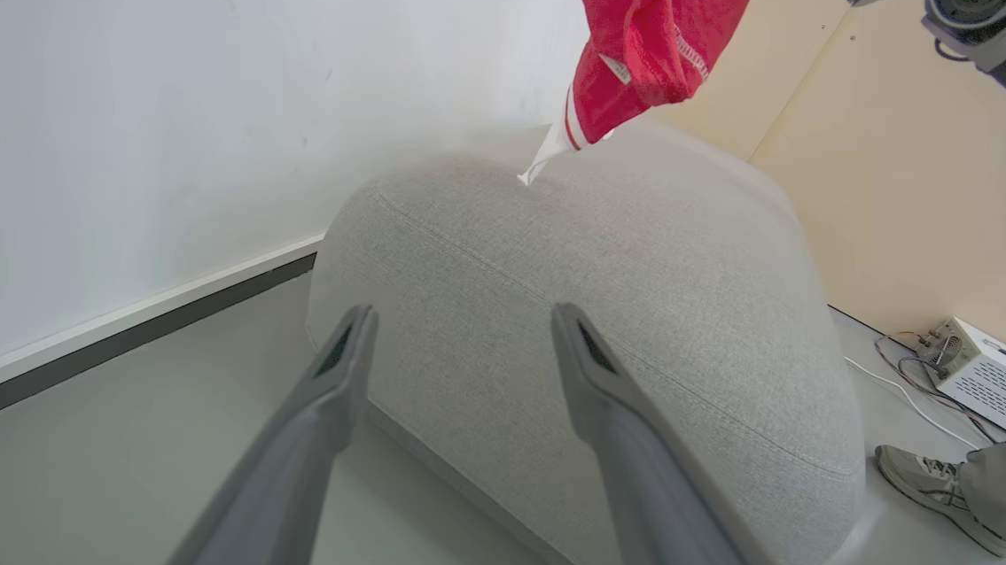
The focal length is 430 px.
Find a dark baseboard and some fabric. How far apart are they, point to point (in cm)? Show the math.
Dark baseboard: pixel (13, 395), depth ≈ 46.2 cm
Fabric: pixel (651, 234), depth ≈ 46.1 cm
Offset in the image plane ≈ 73.4 cm
Depth offset = 46.2 − 46.1 = 0.1 cm
Total distance = √(offset in the image plane² + depth offset²) = √(73.4² + 0.1²) = 73.4 cm
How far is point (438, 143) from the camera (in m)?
0.948
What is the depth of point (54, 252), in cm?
43.1
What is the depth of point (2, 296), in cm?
40.9
